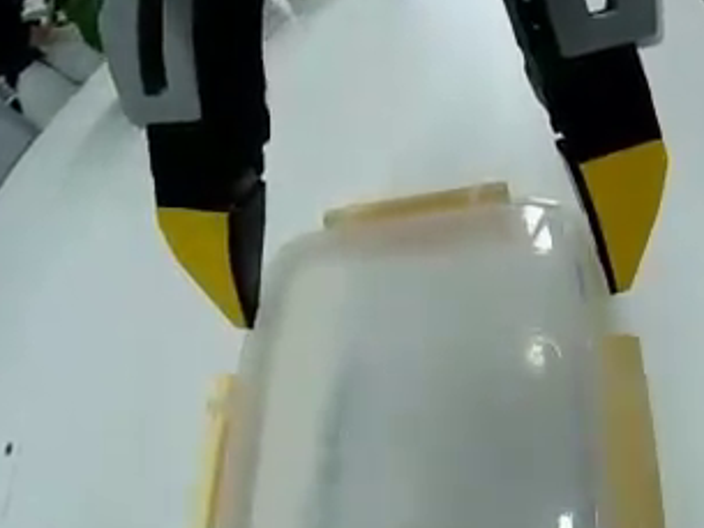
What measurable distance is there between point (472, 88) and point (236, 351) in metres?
0.24

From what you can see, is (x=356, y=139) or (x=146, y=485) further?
(x=356, y=139)

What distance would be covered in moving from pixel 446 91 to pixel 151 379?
10.93 inches

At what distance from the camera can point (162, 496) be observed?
0.21m

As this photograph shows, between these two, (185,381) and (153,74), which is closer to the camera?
(153,74)

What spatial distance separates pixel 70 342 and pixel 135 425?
138mm

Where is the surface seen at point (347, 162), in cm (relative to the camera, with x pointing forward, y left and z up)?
(32.5, 0.5, 6.8)

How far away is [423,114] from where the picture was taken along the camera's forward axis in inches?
13.14

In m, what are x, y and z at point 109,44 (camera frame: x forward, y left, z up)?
(0.094, 0.057, 0.052)

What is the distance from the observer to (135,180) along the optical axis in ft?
1.55

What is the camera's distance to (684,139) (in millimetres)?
235

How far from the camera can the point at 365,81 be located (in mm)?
400

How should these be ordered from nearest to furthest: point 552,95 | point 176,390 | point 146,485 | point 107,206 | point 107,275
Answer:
point 552,95 < point 146,485 < point 176,390 < point 107,275 < point 107,206

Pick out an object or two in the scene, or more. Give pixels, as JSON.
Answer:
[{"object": "white table", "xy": [21, 397]}]

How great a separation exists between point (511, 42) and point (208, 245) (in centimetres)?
35.1

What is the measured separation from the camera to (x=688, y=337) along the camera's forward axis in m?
0.16

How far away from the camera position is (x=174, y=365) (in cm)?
26.8

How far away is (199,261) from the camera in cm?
12.5
